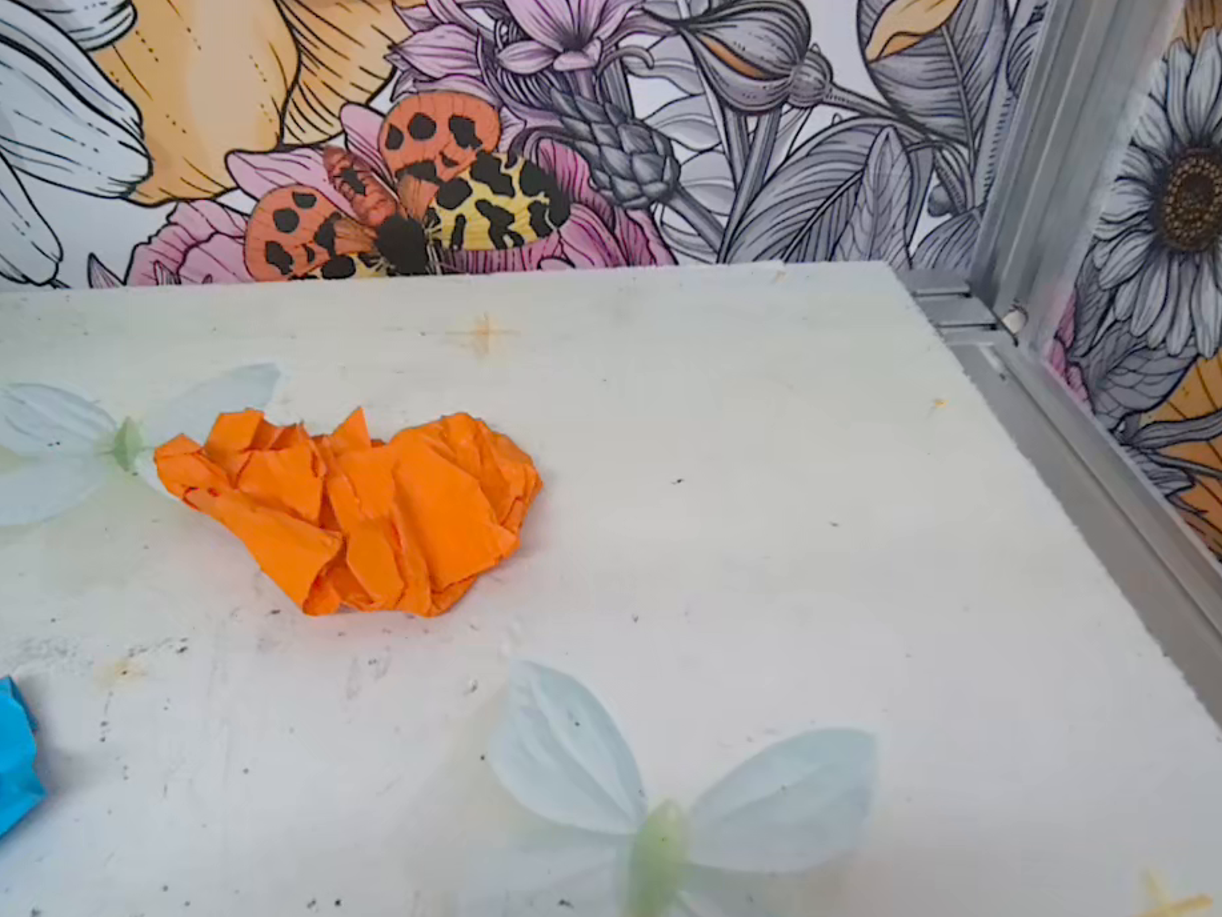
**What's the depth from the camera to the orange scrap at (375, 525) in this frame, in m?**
Around 0.272 metres

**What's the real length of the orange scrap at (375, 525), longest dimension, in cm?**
Around 9.7 centimetres

